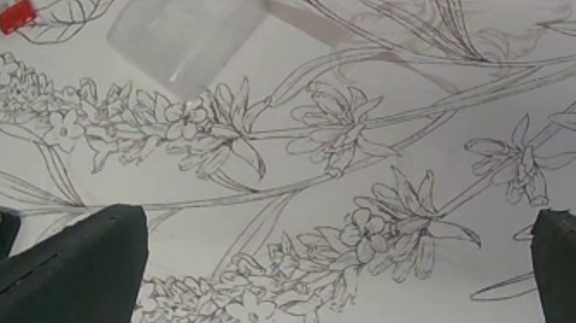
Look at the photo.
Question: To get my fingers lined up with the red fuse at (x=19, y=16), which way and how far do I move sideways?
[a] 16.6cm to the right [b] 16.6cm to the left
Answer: [b]

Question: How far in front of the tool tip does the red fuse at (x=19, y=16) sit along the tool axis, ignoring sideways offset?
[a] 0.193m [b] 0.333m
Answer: [a]

